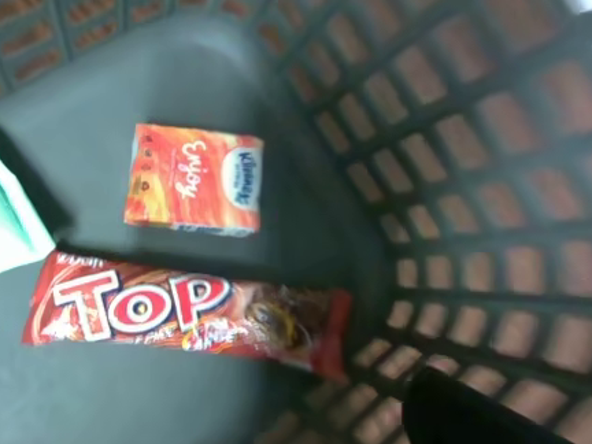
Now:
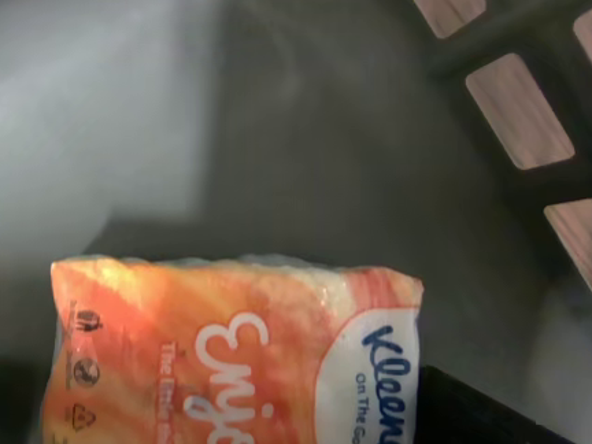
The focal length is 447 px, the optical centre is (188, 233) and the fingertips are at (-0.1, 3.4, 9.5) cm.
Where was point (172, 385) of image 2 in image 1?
[175, 159]
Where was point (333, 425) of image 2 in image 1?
[227, 177]
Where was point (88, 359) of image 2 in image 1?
[149, 149]
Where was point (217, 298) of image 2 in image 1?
[190, 136]
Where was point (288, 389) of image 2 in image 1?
[212, 164]
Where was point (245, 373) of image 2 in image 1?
[198, 157]
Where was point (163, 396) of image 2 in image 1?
[172, 163]
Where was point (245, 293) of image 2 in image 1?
[199, 135]
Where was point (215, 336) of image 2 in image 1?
[189, 146]
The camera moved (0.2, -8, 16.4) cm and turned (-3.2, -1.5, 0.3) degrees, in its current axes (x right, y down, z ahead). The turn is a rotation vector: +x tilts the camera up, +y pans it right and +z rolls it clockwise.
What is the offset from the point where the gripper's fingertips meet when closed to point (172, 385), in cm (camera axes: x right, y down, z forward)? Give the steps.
Match in image 1: (175, 159)
Lens distortion: small
Corrected for the turn = (175, 159) rotated by (3.2, 1.5, -0.3) degrees = (186, 133)
Shift in y = 133 - 385 = -252 px
Pixels from centre = 133 - 233 = -100 px
Depth = (focal length · move down - pixels from centre · move ahead) / shift = (447 · (-8) - (-100) · 16.4) / (-252) = (-3576 - (-1640)) / (-252) = -1936 / (-252) = 7.7 cm
Right of the camera = (x - centre x) · depth / focal length = (172 - 188) · 7.7 / 447 = -0.3 cm
Down from the camera = (y - centre y) · depth / focal length = (385 - 233) · 7.7 / 447 = 2.6 cm
From the fingertips = (right, down, depth) - fingertips = (-0.3, 2.6, 7.7) - (-0.1, 3.4, 9.5) = (-0.2, -0.8, -1.8) cm
If I closed now, would that point be between the fingertips? maybe
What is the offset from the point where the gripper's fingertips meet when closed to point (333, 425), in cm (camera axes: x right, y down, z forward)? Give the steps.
Match in image 1: (227, 177)
Lens distortion: small
Corrected for the turn = (227, 177) rotated by (3.2, 1.5, -0.3) degrees = (239, 151)
Shift in y = 151 - 425 = -274 px
Pixels from centre = 151 - 233 = -82 px
Depth = (focal length · move down - pixels from centre · move ahead) / shift = (447 · (-8) - (-82) · 16.4) / (-274) = (-3576 - (-1344.8)) / (-274) = -2231.2 / (-274) = 8.1 cm
Right of the camera = (x - centre x) · depth / focal length = (333 - 188) · 8.1 / 447 = 2.6 cm
Down from the camera = (y - centre y) · depth / focal length = (425 - 233) · 8.1 / 447 = 3.5 cm
From the fingertips = (right, down, depth) - fingertips = (2.6, 3.5, 8.1) - (-0.1, 3.4, 9.5) = (2.7, 0.1, -1.4) cm
If I closed now, would that point be between the fingertips? maybe
